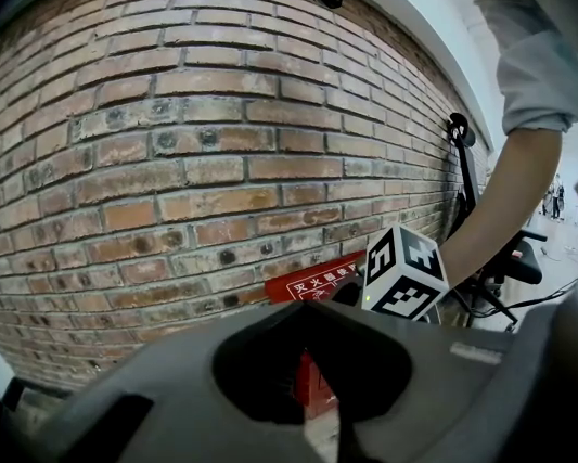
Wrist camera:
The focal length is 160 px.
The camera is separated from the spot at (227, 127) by twenty-seven centimetres.
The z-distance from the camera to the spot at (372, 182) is forty-five centimetres.
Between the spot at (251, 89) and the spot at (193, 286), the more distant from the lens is the spot at (193, 286).
